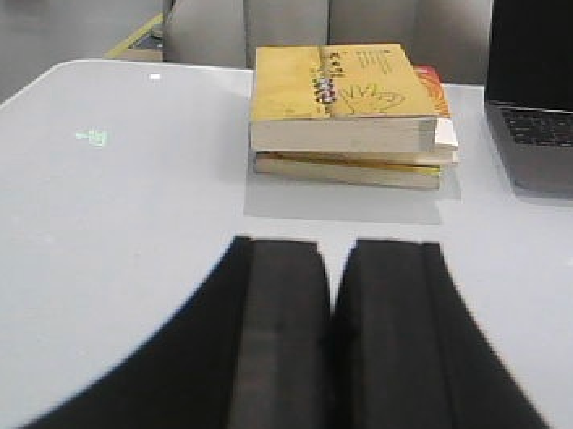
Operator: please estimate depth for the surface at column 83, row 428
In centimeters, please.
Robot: Approximately 8 cm.
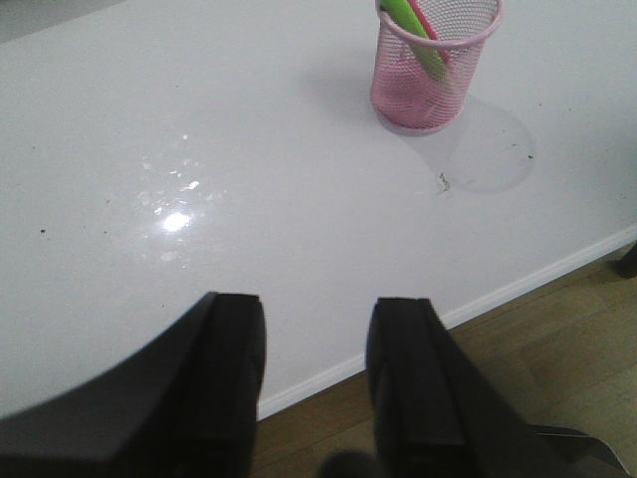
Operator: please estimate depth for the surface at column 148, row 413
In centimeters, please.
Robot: Approximately 7 cm.
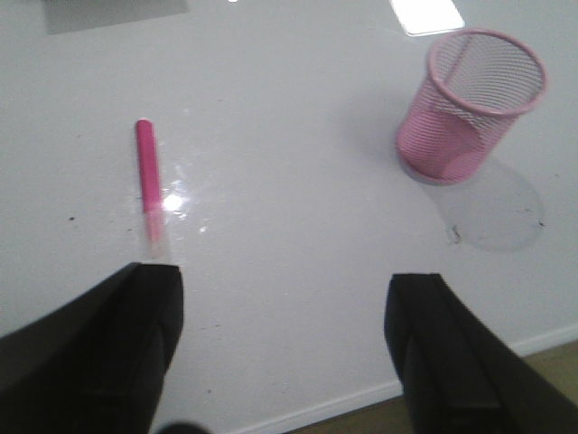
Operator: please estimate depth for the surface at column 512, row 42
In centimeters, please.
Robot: Approximately 34 cm.
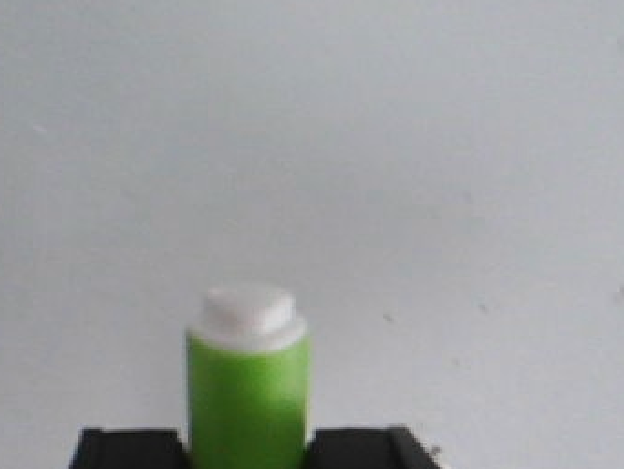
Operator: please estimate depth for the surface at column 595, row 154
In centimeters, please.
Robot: Approximately 20 cm.
